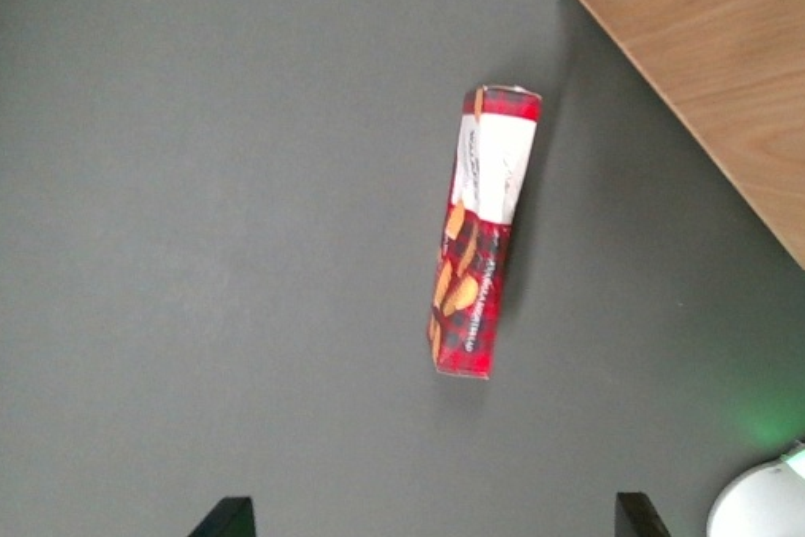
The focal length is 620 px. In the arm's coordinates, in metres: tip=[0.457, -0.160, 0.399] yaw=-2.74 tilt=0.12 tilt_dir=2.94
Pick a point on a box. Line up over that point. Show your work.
Box: at (483, 232)
Going straight down, the gripper lands at: (413, 259)
Gap right in the picture ~ 0.050 m
Gap up in the picture ~ 0.035 m
Picture right, in the arm's axes = (cos(yaw), sin(yaw)) = (cos(-2.74), sin(-2.74)) = (-0.920, -0.391)
Picture up, in the arm's axes = (-sin(yaw), cos(yaw)) = (0.391, -0.920)
Move = gap right * picture right + gap up * picture up = 0.050 * (-0.920, -0.391) + 0.035 * (0.391, -0.920) = (-0.032, -0.052) m
New position = tip + move = (0.457, -0.160) + (-0.032, -0.052) = (0.425, -0.212) m
Length of the move = sqrt((-0.032)**2 + (-0.052)**2) = 0.061 m
Lined up before moving (within 0.02 m)? 0.061 >= 0.02, so no
